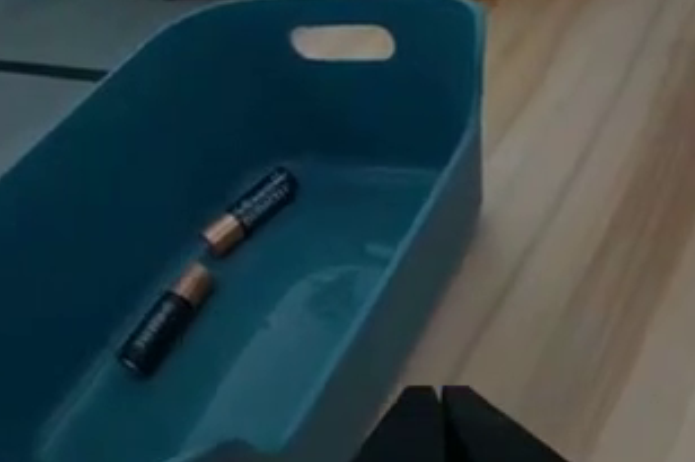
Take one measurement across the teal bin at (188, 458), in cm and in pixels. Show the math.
Actual size ≈ 15.0 cm
Edge pixels: (39, 144), (413, 344)
Size in pixels = √((413 - 39)² + (344 - 144)²) = 424 px
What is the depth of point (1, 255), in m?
0.248
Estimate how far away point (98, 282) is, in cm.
28.0
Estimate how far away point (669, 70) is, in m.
0.316
